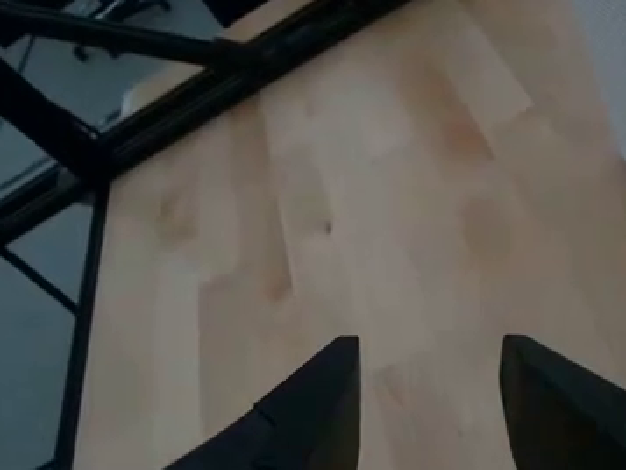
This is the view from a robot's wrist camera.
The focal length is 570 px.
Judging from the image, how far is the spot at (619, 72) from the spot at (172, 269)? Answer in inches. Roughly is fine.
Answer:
Roughly 15 inches.
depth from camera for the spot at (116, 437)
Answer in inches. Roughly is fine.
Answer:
That's 17 inches.
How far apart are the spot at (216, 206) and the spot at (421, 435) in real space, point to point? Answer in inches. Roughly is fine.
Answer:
It comes to 12 inches.
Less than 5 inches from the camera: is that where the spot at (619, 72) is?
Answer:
No
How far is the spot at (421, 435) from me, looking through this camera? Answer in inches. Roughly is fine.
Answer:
Close to 12 inches.
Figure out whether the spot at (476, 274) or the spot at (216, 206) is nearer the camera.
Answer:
The spot at (476, 274) is nearer the lens.
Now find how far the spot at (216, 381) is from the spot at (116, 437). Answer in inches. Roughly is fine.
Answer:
I get 4 inches.
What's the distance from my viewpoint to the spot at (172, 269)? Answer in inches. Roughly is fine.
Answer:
The spot at (172, 269) sits about 21 inches away.
